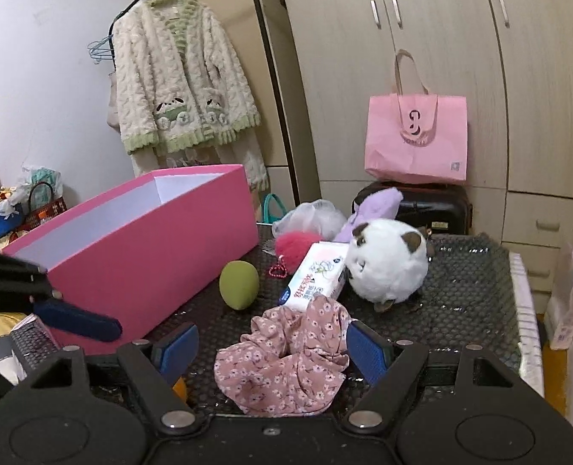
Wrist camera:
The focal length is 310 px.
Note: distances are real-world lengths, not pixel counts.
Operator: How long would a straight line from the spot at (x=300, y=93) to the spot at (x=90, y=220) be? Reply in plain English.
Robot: Close to 40.7 inches.
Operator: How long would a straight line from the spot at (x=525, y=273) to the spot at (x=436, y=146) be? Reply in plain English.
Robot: Close to 24.4 inches.
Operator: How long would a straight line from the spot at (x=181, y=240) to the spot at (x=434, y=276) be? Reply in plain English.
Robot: Close to 10.3 inches.
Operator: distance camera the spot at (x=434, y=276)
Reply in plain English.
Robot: About 11.7 inches from the camera.
